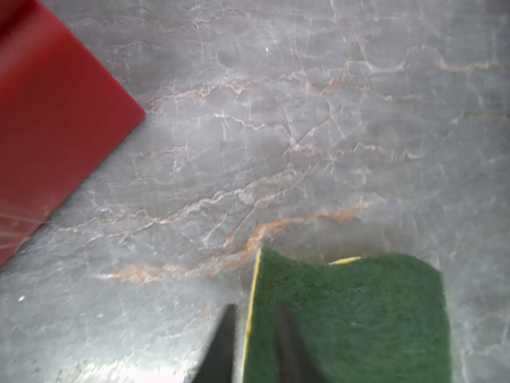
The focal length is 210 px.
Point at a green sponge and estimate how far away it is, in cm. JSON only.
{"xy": [367, 306], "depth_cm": 14.3}
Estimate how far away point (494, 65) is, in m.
0.168
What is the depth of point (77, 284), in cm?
13.2
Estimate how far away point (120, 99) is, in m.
0.116
